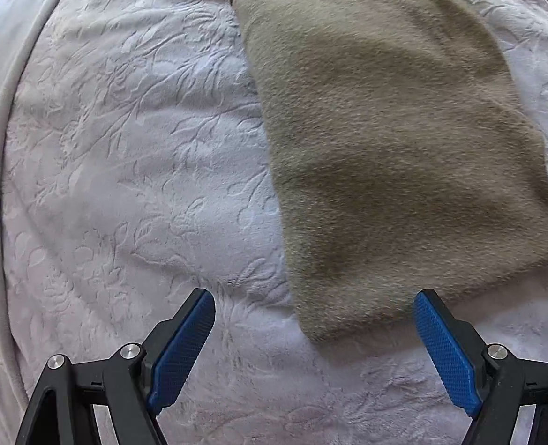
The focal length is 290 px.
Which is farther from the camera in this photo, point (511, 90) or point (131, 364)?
point (511, 90)

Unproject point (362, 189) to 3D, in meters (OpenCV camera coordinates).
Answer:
(0.056, -0.021, 0.177)

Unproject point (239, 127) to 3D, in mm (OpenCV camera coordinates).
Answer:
(-29, -74, 221)

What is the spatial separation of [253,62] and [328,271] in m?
0.174

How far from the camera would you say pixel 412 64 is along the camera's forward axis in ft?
0.614

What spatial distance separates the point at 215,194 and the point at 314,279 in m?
0.097

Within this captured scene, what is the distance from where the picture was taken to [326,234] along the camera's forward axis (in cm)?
17.5

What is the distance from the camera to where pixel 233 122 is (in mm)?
222

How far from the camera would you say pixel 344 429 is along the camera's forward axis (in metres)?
0.172

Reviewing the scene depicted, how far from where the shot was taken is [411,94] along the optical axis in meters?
0.183

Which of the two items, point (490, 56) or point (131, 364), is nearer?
point (131, 364)

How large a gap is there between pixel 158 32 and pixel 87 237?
22.1cm

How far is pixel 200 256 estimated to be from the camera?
0.205 meters

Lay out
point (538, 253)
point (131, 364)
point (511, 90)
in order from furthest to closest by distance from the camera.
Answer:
1. point (511, 90)
2. point (538, 253)
3. point (131, 364)

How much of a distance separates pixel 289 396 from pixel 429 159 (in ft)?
0.637

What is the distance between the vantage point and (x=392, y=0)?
0.201 m

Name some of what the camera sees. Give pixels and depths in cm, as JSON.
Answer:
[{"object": "taupe garment", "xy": [395, 146], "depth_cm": 17.4}, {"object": "lilac embossed bedspread", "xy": [132, 137], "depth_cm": 23.3}]

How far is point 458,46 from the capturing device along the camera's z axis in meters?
0.188
